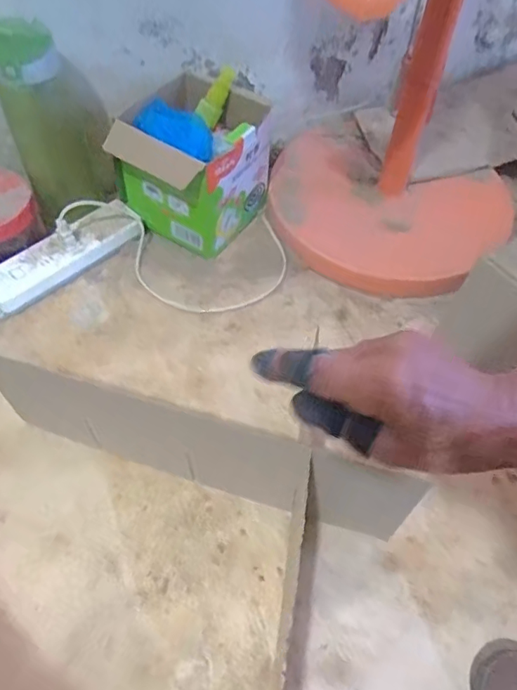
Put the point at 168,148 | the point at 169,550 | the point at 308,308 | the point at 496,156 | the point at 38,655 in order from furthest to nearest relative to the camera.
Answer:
the point at 496,156 > the point at 308,308 > the point at 168,148 > the point at 169,550 > the point at 38,655

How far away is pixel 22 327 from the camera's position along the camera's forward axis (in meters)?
0.59

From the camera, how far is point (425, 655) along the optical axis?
409 millimetres

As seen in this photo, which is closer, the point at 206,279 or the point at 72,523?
the point at 72,523

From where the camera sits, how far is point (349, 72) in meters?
0.73

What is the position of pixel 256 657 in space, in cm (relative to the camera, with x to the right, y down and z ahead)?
(-0.2, 23.6, 40.3)

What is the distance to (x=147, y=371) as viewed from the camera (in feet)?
1.82

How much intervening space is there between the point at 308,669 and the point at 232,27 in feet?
2.29

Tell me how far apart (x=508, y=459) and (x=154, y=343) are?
39.6 cm

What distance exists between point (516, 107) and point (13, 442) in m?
0.77

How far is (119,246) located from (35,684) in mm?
448

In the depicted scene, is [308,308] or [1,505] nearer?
[1,505]

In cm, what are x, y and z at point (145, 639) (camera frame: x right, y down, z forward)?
(-8.7, 22.6, 41.1)

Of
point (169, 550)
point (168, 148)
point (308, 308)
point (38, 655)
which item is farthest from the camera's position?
point (308, 308)

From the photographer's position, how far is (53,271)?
60.8 cm

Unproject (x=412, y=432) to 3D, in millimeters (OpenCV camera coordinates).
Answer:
(77, 43, 265)

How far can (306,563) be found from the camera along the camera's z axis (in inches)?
17.42

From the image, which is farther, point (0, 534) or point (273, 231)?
point (273, 231)

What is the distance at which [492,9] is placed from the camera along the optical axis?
28.68 inches

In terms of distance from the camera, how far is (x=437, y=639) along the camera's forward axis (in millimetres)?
416

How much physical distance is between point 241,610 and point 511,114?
730mm

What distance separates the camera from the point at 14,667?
39.1 cm

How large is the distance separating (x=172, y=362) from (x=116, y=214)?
0.687 feet
